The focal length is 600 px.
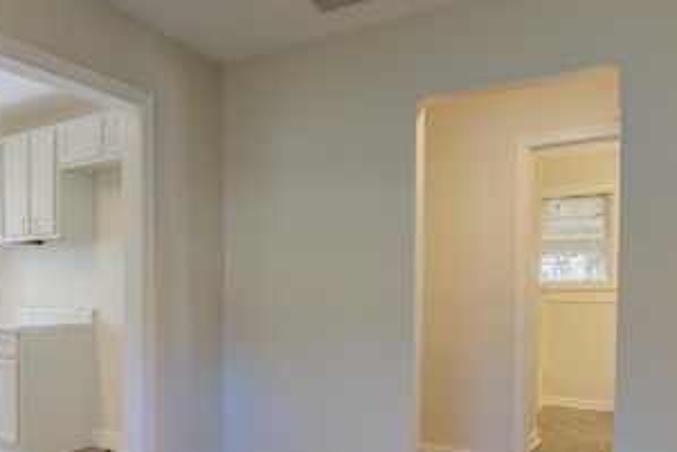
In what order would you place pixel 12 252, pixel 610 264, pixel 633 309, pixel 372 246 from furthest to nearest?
pixel 610 264 > pixel 12 252 > pixel 372 246 > pixel 633 309

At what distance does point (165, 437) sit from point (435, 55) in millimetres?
2335

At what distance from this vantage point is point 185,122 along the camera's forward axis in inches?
132

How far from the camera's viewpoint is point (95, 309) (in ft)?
13.6

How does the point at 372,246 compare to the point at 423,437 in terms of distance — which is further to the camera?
the point at 423,437

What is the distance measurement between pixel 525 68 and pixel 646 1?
18.6 inches

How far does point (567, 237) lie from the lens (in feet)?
21.3

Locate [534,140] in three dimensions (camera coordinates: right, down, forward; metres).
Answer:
(1.09, -0.46, 3.86)

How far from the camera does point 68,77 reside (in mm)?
2587

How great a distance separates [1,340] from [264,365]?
5.90 ft

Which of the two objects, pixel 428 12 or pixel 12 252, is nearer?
pixel 428 12

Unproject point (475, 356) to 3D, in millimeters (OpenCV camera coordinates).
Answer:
(829, 840, 3889)

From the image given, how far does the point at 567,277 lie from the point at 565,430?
1843 mm

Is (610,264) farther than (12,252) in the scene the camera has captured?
Yes

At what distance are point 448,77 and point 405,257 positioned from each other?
2.84 feet

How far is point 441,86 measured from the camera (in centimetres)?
313

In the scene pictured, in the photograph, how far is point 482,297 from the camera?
12.9 feet

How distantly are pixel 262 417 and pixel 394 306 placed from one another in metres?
1.02

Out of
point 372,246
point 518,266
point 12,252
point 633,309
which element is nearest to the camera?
point 633,309

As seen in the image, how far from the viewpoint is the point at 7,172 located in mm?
4240

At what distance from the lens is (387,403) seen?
3.06 metres

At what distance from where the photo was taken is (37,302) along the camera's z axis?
4404 millimetres

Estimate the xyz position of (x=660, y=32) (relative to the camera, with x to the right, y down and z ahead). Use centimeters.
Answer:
(122, -72, 278)
